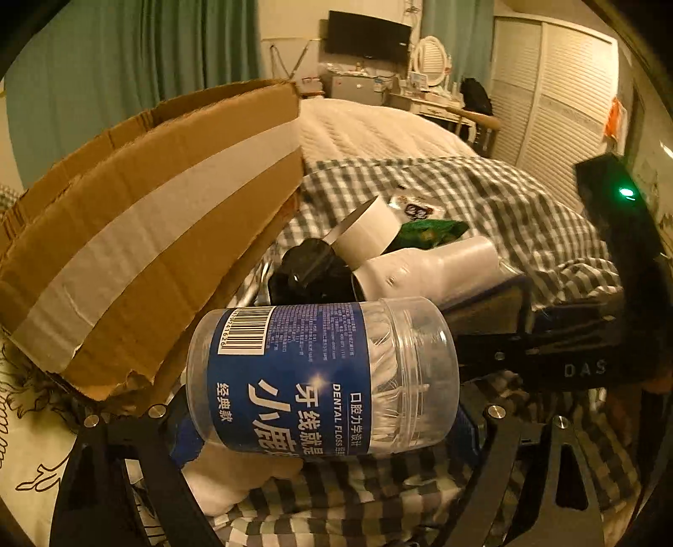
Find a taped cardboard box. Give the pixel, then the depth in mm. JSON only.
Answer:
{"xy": [147, 236], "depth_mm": 98}

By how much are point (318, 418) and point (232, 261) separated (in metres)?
0.133

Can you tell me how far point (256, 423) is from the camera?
0.235 ft

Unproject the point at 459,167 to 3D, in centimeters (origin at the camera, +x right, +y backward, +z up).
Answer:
(17.8, -28.7, 16.2)

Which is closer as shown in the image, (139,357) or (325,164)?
(139,357)

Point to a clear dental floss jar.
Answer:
[323,378]

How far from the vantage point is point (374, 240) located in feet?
0.595

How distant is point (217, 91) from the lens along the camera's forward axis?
0.666 feet

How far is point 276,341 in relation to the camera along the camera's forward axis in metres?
0.079

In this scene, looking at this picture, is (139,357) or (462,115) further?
(462,115)

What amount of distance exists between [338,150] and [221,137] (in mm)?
288

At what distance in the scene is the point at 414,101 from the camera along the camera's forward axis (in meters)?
1.521

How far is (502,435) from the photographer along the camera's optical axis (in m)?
0.058

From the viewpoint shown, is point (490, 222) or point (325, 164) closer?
point (490, 222)

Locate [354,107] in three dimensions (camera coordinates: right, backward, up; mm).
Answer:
(61, -473, 402)

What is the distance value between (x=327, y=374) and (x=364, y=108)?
616 millimetres

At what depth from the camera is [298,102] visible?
194 mm

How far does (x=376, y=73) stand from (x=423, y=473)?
8.181ft

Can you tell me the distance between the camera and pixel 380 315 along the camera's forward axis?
0.283ft
